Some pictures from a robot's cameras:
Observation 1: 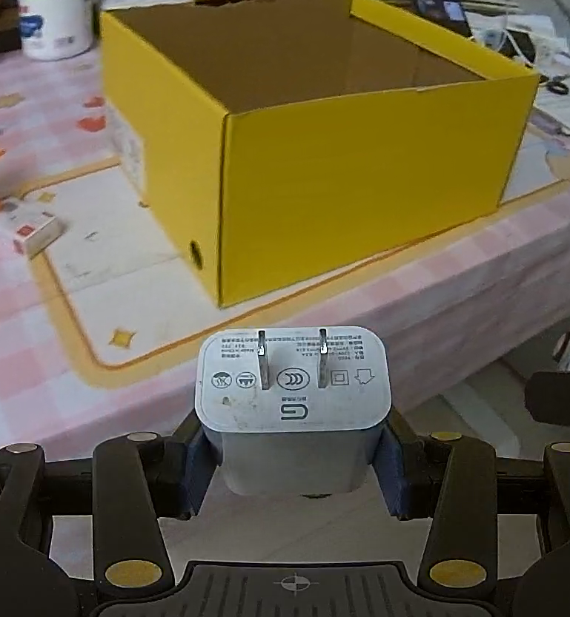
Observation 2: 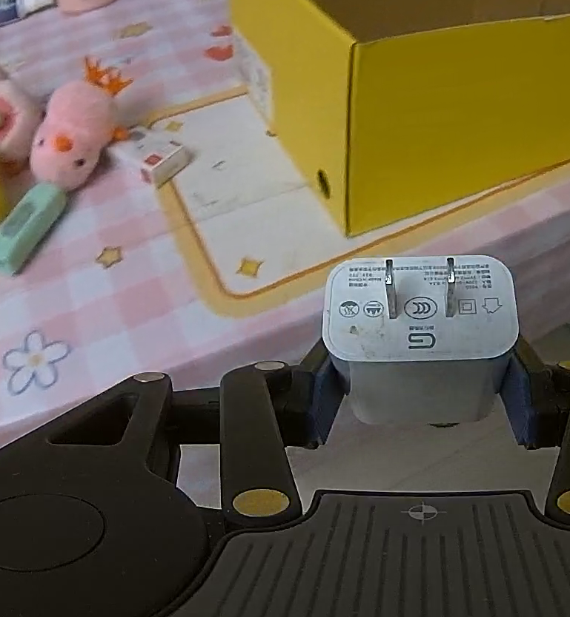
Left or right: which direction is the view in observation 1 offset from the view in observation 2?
right
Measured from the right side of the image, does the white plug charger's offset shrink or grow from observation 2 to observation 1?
grow
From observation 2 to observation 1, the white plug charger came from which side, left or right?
right
